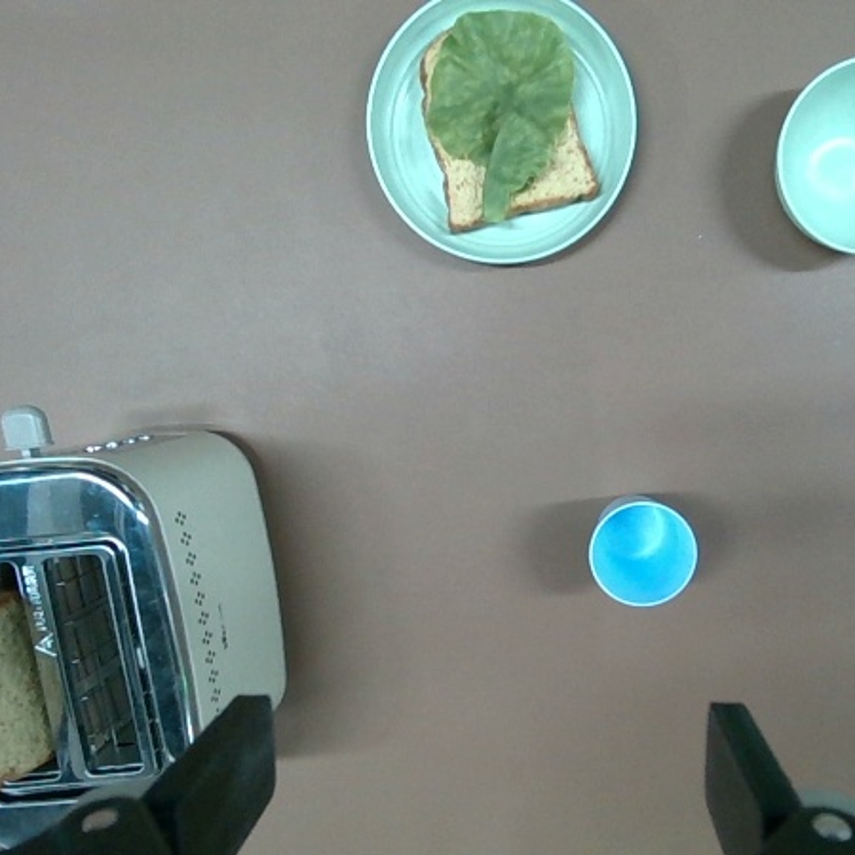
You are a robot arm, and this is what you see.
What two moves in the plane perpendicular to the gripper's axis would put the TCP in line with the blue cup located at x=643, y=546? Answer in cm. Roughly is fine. It's 10cm right and 4cm down.
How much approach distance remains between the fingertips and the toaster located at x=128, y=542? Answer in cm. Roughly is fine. Looks like 27cm.
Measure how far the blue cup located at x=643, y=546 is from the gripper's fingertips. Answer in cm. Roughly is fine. The gap is 45cm.
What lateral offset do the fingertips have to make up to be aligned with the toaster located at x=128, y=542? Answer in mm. About 232mm left.
